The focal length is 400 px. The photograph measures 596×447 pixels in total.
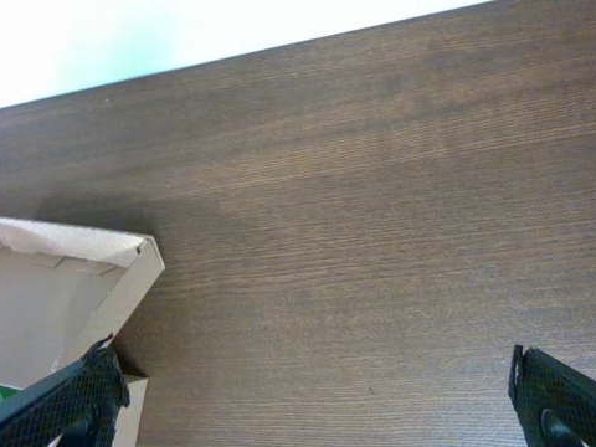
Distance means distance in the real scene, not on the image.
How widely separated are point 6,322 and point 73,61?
0.874ft

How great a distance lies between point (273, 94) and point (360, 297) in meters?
0.221

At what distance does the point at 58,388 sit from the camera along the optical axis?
0.247 feet

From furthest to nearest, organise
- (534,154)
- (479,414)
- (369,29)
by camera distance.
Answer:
(369,29)
(534,154)
(479,414)

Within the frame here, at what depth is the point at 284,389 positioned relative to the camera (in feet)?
1.166

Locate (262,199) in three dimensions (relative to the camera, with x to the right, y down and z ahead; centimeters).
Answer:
(-3.4, -2.4, 39.6)

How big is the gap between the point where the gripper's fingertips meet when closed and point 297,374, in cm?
27.9

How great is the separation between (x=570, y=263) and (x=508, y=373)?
0.102 meters

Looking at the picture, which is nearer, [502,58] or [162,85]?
[502,58]

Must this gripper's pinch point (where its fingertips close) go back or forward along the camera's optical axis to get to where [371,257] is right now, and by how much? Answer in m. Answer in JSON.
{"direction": "forward", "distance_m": 0.263}

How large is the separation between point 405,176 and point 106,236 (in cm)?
28.3

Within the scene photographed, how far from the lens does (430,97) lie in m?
0.371

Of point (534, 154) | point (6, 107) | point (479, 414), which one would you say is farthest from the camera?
point (6, 107)

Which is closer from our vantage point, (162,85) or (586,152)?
(586,152)

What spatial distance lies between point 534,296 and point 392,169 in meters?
0.160

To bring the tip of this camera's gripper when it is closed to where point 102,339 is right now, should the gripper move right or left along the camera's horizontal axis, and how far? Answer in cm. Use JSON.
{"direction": "left", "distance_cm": 16.1}

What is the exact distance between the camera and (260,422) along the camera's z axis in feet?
1.166

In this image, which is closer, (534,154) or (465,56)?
(534,154)

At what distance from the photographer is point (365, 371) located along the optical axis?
341 mm

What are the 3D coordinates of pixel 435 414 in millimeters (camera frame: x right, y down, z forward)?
(112, 155, 320)

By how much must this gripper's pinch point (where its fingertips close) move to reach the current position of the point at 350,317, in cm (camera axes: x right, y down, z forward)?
(4.2, 4.8, 25.8)

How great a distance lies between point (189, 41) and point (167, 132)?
9.6 cm

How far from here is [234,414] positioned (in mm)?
363

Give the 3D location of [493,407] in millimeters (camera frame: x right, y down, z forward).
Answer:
(156, 147, 310)

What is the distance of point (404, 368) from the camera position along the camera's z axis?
13.11 inches

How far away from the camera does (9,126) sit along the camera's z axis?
500 mm

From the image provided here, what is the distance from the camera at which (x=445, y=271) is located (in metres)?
0.339
